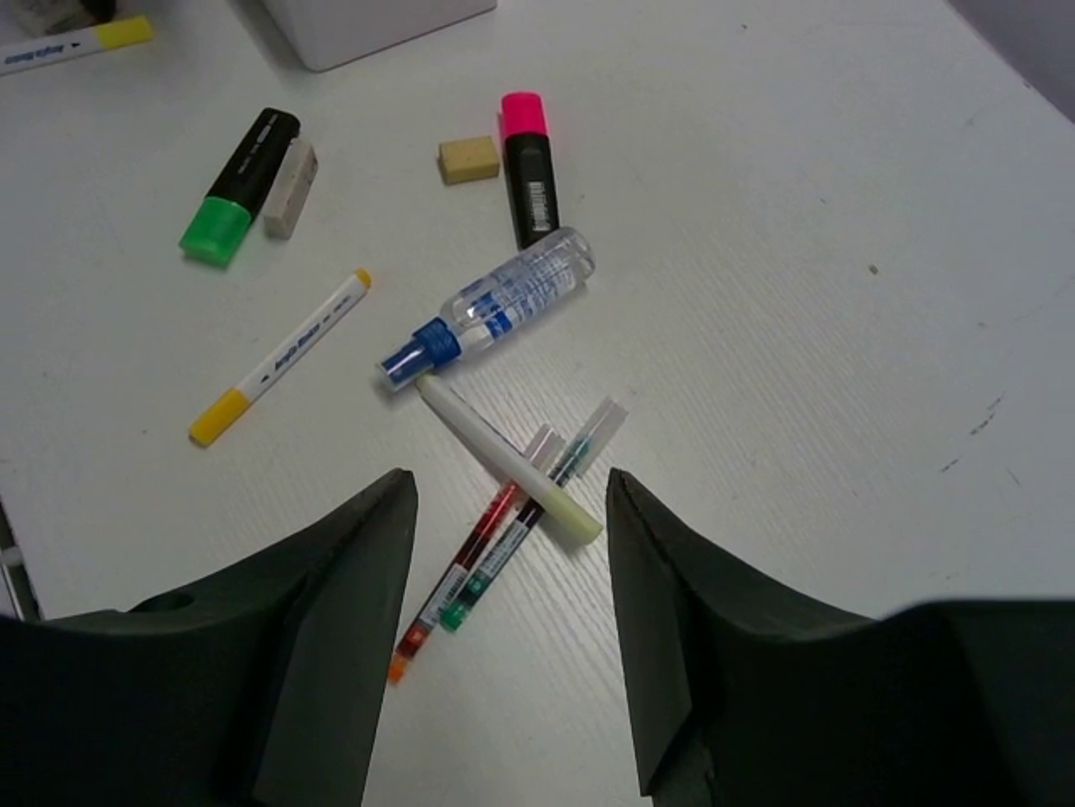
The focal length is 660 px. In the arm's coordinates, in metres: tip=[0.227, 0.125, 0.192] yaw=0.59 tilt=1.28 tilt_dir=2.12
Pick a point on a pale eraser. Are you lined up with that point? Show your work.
Pale eraser: pixel (281, 210)
Spot straight below the gripper: (480, 587)
Error right in the image ≈ -0.116 m
Error up in the image ≈ 0.194 m
Image right, in the arm's axes = (cos(yaw), sin(yaw)) = (cos(0.59), sin(0.59)) = (0.831, 0.556)
Image up, in the arm's axes = (-sin(yaw), cos(yaw)) = (-0.556, 0.831)
Move = error right * image right + error up * image up = -0.116 * (0.831, 0.556) + 0.194 * (-0.556, 0.831) = (-0.204, 0.097) m
New position = tip + move = (0.227, 0.125) + (-0.204, 0.097) = (0.023, 0.222) m
Distance to move = sqrt((-0.204)^2 + 0.097^2) = 0.226 m
Lined up (within 0.02 m)? 0.226 >= 0.02, so no
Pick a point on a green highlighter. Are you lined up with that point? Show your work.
Green highlighter: pixel (229, 209)
Spot straight below the gripper: (480, 587)
Error right in the image ≈ -0.144 m
Error up in the image ≈ 0.195 m
Image right, in the arm's axes = (cos(yaw), sin(yaw)) = (cos(0.59), sin(0.59)) = (0.831, 0.556)
Image up, in the arm's axes = (-sin(yaw), cos(yaw)) = (-0.556, 0.831)
Move = error right * image right + error up * image up = -0.144 * (0.831, 0.556) + 0.195 * (-0.556, 0.831) = (-0.228, 0.082) m
New position = tip + move = (0.227, 0.125) + (-0.228, 0.082) = (-0.001, 0.207) m
Distance to move = sqrt((-0.228)^2 + 0.082^2) = 0.242 m
Lined up (within 0.02 m)? 0.242 >= 0.02, so no
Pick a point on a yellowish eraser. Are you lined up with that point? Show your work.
Yellowish eraser: pixel (467, 160)
Spot straight below the gripper: (480, 587)
Error right in the image ≈ -0.017 m
Error up in the image ≈ 0.244 m
Image right, in the arm's axes = (cos(yaw), sin(yaw)) = (cos(0.59), sin(0.59)) = (0.831, 0.556)
Image up, in the arm's axes = (-sin(yaw), cos(yaw)) = (-0.556, 0.831)
Move = error right * image right + error up * image up = -0.017 * (0.831, 0.556) + 0.244 * (-0.556, 0.831) = (-0.150, 0.193) m
New position = tip + move = (0.227, 0.125) + (-0.150, 0.193) = (0.077, 0.318) m
Distance to move = sqrt((-0.150)^2 + 0.193^2) = 0.244 m
Lined up (within 0.02 m)? 0.244 >= 0.02, so no
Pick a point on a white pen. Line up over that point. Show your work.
White pen: pixel (296, 345)
Spot straight below the gripper: (480, 587)
Error right in the image ≈ -0.100 m
Error up in the image ≈ 0.120 m
Image right, in the arm's axes = (cos(yaw), sin(yaw)) = (cos(0.59), sin(0.59)) = (0.831, 0.556)
Image up, in the arm's axes = (-sin(yaw), cos(yaw)) = (-0.556, 0.831)
Move = error right * image right + error up * image up = -0.100 * (0.831, 0.556) + 0.120 * (-0.556, 0.831) = (-0.150, 0.044) m
New position = tip + move = (0.227, 0.125) + (-0.150, 0.044) = (0.077, 0.169) m
Distance to move = sqrt((-0.150)^2 + 0.044^2) = 0.156 m
Lined up before moving (within 0.02 m)? 0.156 >= 0.02, so no
